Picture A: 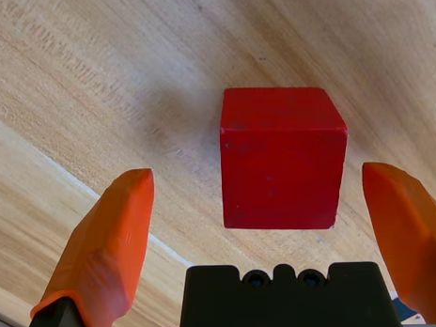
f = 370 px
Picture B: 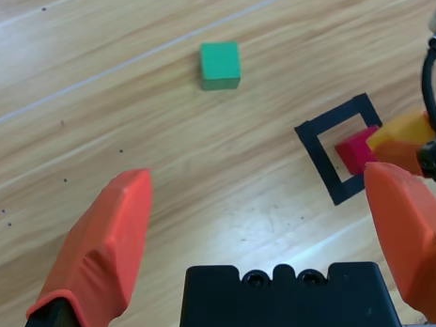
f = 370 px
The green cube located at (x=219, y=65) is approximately 43 mm in width.
